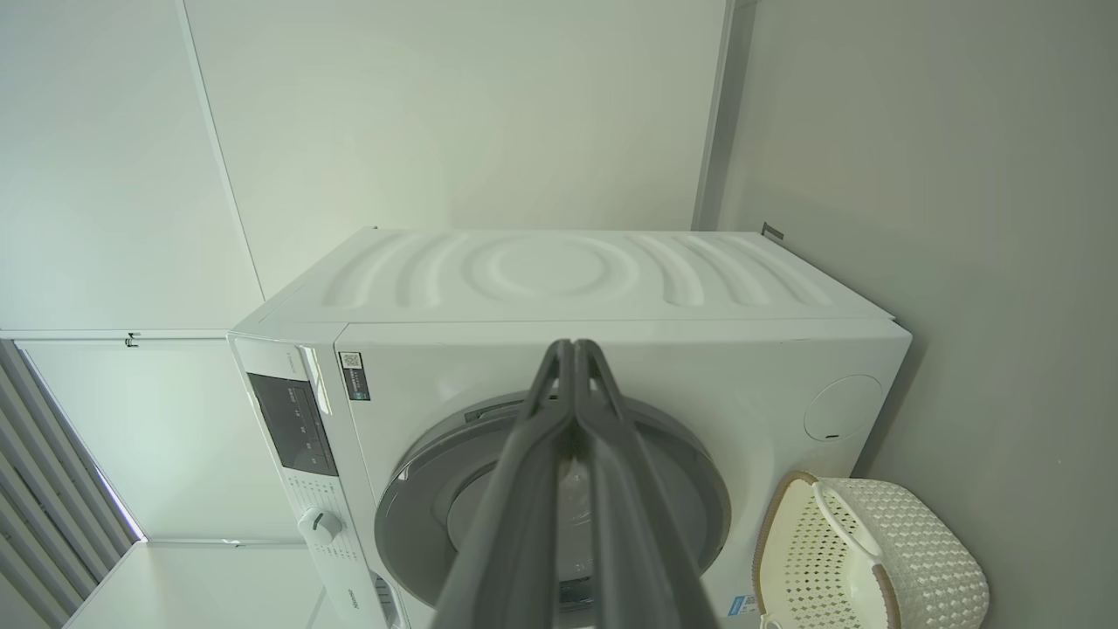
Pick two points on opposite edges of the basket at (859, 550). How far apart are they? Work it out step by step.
Real span ≈ 26.0 cm
Endpoints: (756, 550), (968, 550)
Apparent span = 968 − 756 = 212 px
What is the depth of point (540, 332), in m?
0.43
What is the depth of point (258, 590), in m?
1.17
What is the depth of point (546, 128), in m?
0.91
